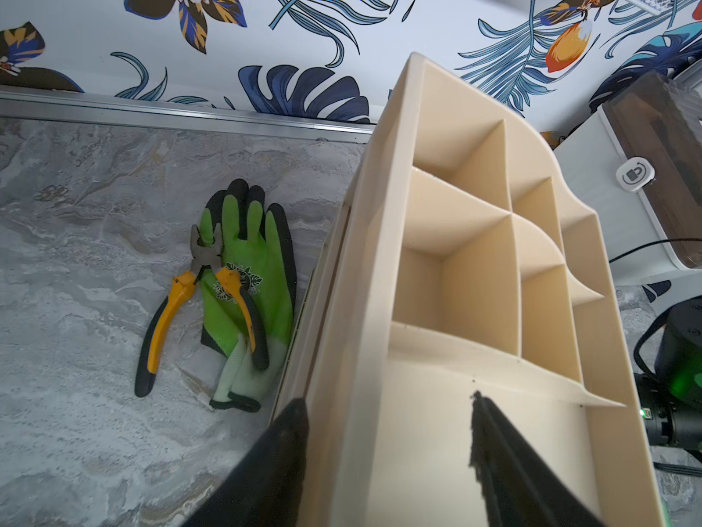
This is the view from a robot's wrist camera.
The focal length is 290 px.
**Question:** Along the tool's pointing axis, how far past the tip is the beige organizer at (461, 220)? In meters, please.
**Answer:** 0.06

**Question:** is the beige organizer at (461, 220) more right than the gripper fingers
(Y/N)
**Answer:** Y

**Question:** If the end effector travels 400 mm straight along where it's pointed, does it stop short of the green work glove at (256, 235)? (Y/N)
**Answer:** N

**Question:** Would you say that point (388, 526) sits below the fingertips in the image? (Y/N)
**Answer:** Y

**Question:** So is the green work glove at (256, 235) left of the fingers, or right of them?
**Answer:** left

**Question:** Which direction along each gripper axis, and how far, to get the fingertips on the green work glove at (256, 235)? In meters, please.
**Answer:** left by 0.16 / down by 0.05 / forward by 0.25

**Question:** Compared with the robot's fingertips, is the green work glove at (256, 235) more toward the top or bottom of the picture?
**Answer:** top

